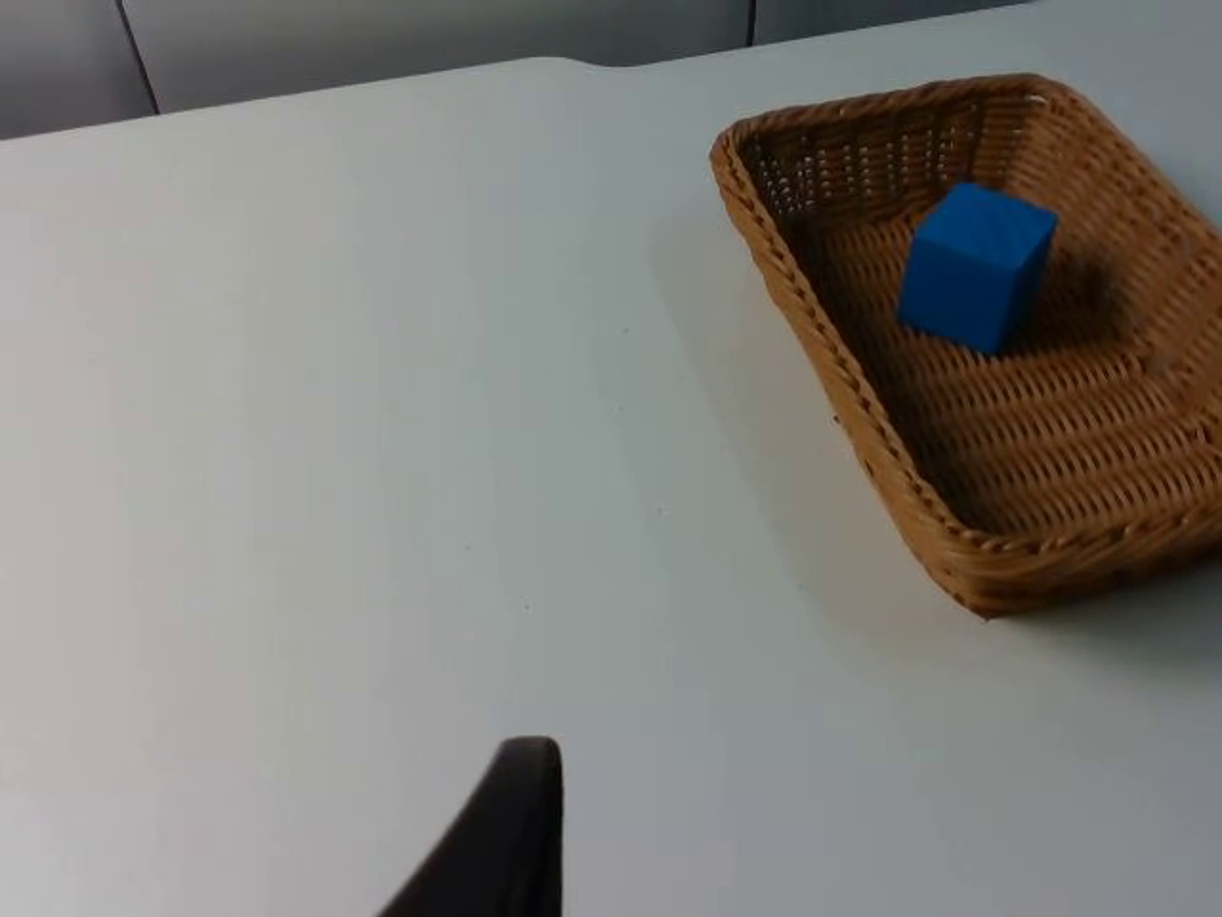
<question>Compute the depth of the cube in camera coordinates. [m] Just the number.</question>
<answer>0.529</answer>
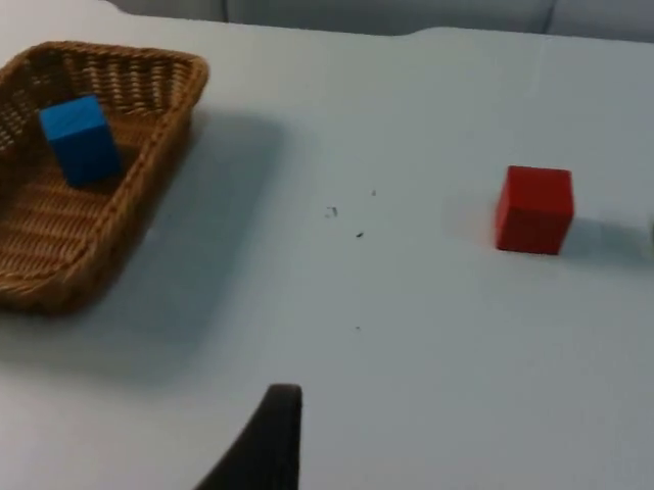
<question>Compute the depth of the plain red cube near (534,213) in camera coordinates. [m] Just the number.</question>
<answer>0.487</answer>
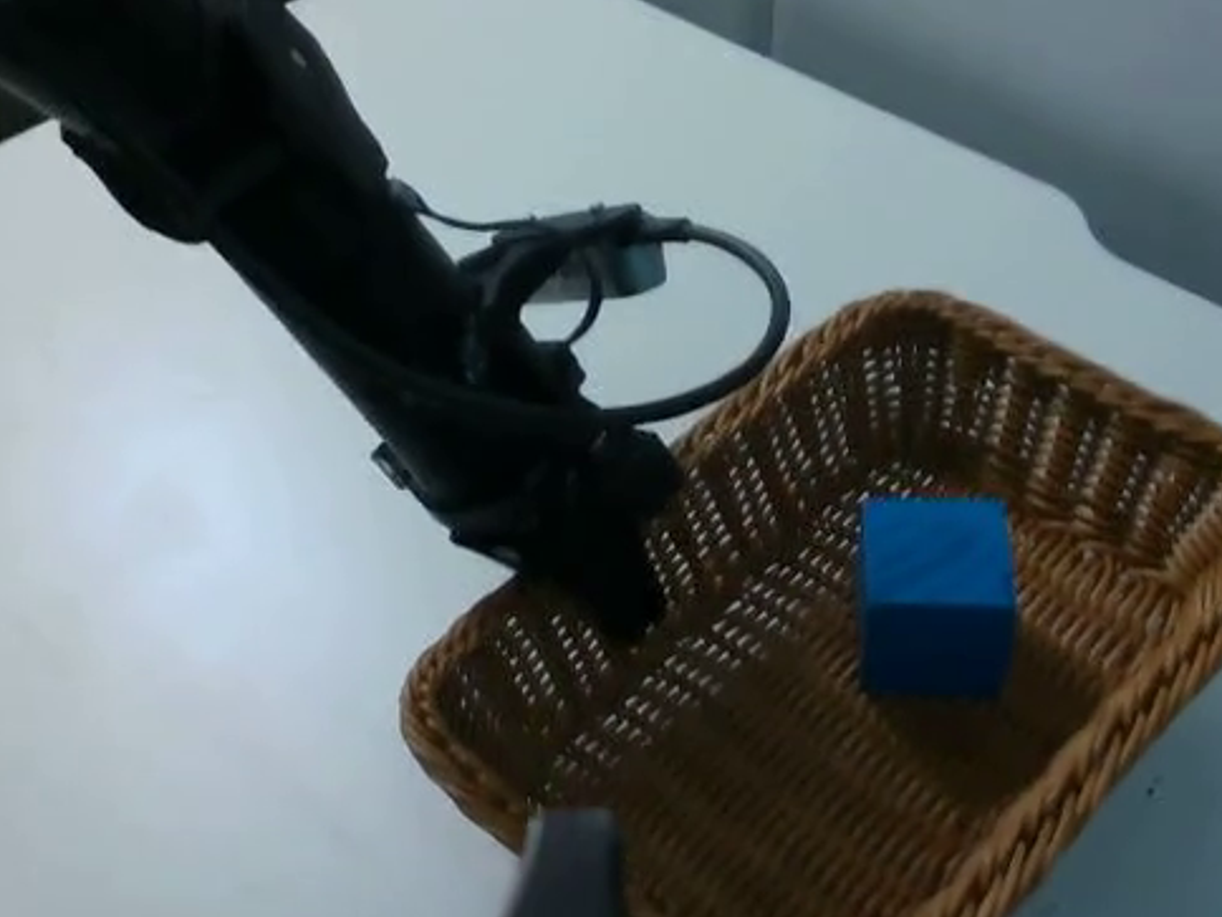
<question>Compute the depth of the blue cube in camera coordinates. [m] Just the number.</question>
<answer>0.558</answer>
